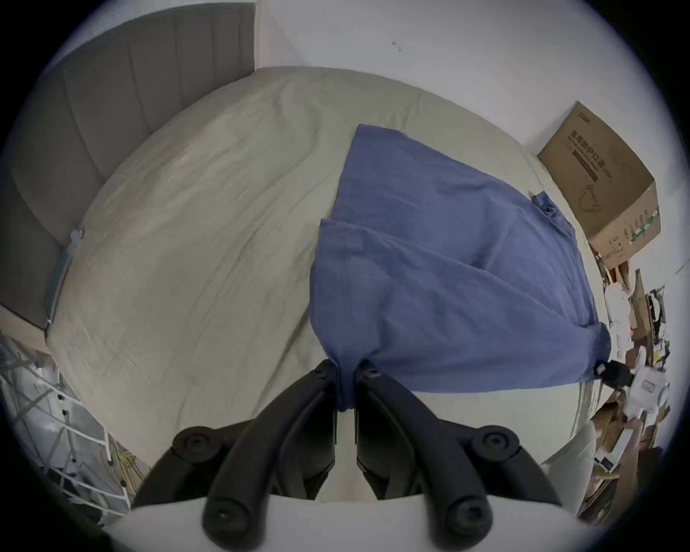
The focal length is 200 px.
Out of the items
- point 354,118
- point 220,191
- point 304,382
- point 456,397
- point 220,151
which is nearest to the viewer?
point 304,382

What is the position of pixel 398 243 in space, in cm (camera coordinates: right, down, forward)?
(5.0, -3.2, 18.9)

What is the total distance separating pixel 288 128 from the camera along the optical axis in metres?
0.26

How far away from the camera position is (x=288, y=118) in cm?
28.0

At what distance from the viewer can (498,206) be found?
0.25 metres

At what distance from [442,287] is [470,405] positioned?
11.4 cm

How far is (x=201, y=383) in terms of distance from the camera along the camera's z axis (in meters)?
0.12

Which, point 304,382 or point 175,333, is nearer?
point 304,382

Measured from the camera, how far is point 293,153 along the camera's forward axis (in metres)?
0.23

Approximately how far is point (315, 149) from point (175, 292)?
24.3cm

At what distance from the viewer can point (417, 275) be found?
0.585ft

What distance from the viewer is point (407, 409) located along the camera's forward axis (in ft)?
0.20

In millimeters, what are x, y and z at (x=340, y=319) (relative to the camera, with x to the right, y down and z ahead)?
(-4, 33, 157)

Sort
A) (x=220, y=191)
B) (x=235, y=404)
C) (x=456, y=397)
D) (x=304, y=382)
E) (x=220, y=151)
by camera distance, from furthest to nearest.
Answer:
1. (x=220, y=151)
2. (x=220, y=191)
3. (x=456, y=397)
4. (x=235, y=404)
5. (x=304, y=382)

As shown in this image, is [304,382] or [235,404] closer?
[304,382]

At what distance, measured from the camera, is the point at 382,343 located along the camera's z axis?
15.1 cm

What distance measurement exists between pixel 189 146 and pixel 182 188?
0.408 ft

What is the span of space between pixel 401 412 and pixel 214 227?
0.696 feet

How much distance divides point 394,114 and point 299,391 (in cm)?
51.2

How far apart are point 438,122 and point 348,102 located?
9.49 inches

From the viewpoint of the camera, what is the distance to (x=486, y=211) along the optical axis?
0.24 metres

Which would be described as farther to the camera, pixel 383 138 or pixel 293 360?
pixel 383 138

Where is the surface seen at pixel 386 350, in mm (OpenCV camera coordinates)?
(32, 57, 149)
